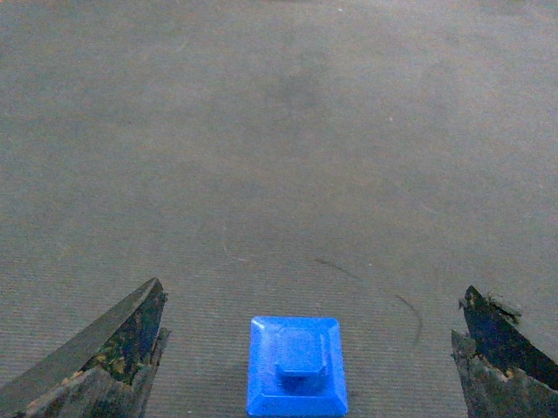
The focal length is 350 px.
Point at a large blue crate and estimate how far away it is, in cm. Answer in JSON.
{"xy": [295, 367], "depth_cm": 15.7}
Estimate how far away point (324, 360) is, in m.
0.164
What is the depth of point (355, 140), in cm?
42.1
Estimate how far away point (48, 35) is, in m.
0.560
